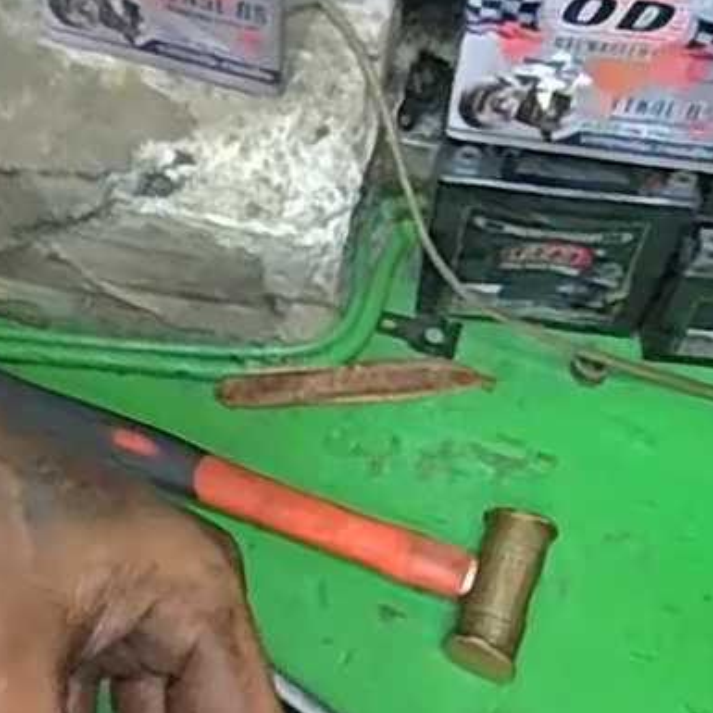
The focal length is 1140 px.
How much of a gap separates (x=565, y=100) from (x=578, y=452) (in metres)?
0.181

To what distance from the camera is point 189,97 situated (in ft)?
1.792

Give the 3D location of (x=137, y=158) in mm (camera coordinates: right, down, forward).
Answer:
(-103, -93, 524)

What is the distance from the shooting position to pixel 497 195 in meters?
0.544

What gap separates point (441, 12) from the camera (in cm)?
64.7

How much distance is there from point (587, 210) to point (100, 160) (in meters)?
0.227

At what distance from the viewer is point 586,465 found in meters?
0.582

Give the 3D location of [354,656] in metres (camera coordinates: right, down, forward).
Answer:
(-0.002, 0.133, 0.514)

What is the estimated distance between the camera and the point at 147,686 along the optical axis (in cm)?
29.3

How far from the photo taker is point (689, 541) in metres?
0.564

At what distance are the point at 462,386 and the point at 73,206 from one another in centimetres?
21.7

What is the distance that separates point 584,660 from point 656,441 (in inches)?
4.75

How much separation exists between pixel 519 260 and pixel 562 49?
0.423ft

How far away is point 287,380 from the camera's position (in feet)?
1.898

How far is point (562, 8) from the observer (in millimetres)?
454

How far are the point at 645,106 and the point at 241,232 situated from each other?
187mm

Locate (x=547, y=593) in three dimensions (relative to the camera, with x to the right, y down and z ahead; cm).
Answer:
(8.5, 10.9, 54.2)

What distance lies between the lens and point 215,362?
1.926ft
